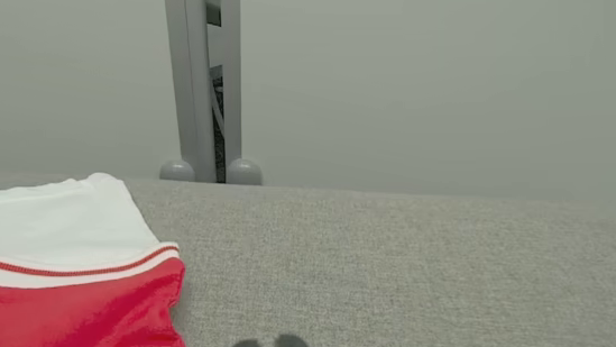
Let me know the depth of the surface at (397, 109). Roughly 592 millimetres.
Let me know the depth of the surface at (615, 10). Roughly 548 millimetres.
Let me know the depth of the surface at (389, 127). Roughly 601 millimetres.
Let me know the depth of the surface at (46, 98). Roughly 573 millimetres.
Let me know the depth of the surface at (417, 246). Roughly 273 millimetres.
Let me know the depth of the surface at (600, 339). Roughly 218 millimetres.
